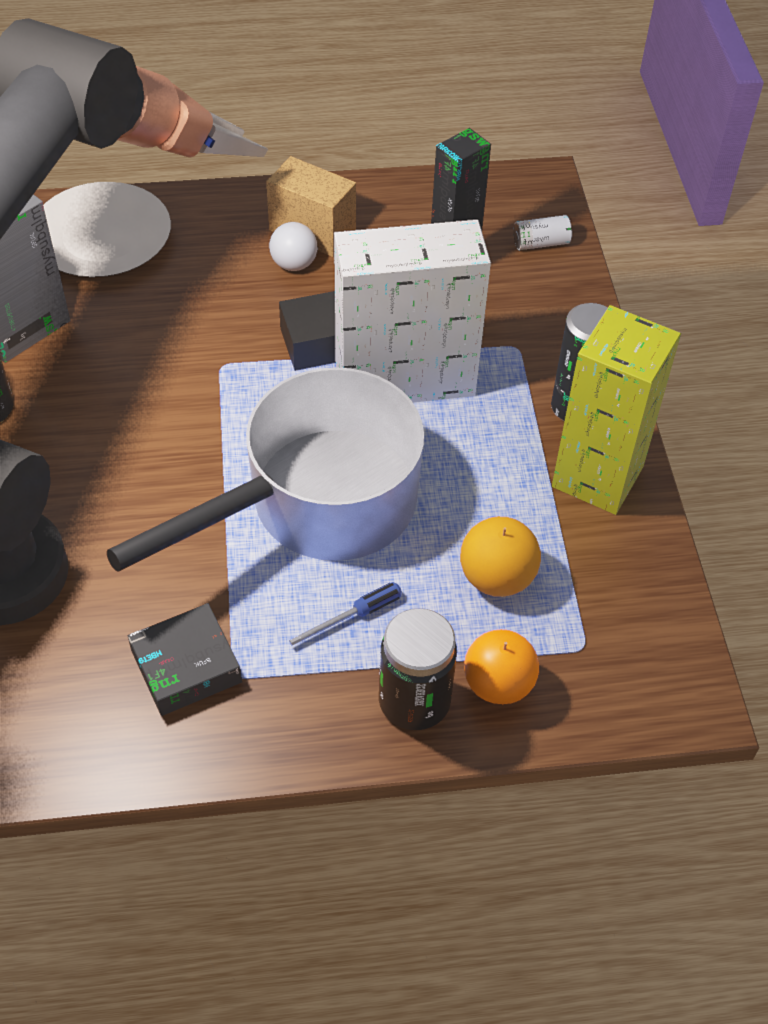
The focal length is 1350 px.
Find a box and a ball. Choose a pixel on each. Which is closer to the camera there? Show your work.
Box: at (613, 407), depth ≈ 124.5 cm
Ball: at (293, 246), depth ≈ 151.4 cm
Depths: 124.5 < 151.4
Closer to the camera: box
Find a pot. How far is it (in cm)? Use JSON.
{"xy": [319, 460], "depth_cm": 138.3}
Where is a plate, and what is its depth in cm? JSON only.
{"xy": [105, 228], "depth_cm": 158.6}
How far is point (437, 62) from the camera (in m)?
2.875
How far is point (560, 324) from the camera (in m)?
1.515
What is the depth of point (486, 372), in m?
1.466
